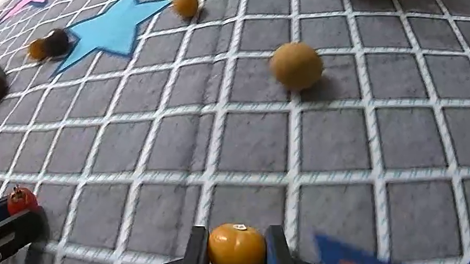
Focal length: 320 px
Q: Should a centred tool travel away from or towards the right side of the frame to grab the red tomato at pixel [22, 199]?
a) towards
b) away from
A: b
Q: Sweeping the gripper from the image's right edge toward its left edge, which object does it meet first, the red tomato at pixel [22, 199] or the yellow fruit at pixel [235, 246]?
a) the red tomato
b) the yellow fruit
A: b
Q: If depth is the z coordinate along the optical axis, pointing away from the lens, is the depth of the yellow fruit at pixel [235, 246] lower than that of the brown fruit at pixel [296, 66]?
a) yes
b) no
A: a
